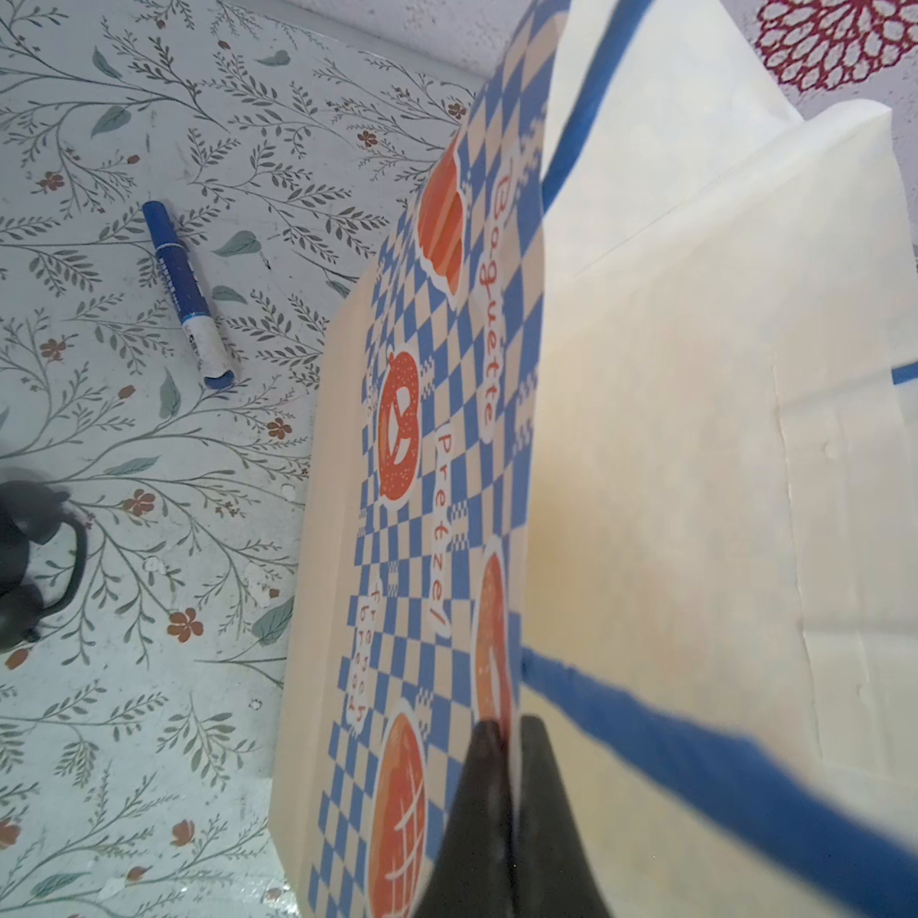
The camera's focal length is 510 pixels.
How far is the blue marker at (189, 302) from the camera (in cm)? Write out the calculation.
True span: about 13.4 cm
Opposite edges: (149, 201), (224, 388)
Span in the image = sqrt((224 - 149)^2 + (388 - 201)^2) = 201 px
Depth = focal length * true span / span in the image = 510 * 13.4 / 201 = 34.0 cm
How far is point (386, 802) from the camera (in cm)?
13.9
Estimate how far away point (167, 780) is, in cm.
28.9
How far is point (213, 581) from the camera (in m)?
0.319
